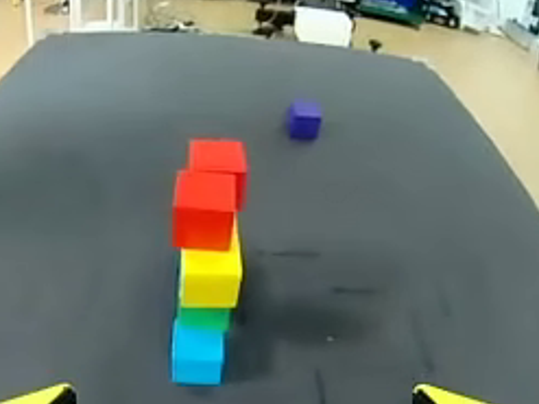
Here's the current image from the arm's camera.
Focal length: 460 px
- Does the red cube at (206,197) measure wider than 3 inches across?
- Nope
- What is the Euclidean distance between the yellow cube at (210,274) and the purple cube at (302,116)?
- 11.9 inches
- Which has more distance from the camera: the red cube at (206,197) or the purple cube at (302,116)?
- The purple cube
